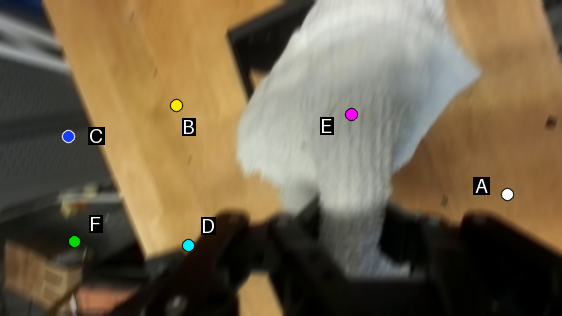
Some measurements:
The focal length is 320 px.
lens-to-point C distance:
110.1 centimeters
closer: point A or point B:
Point A
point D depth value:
49.9 centimeters
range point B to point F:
180.3 centimeters
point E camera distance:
14.1 centimeters
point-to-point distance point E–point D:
42.8 centimeters
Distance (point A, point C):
123.6 centimeters
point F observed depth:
183.9 centimeters
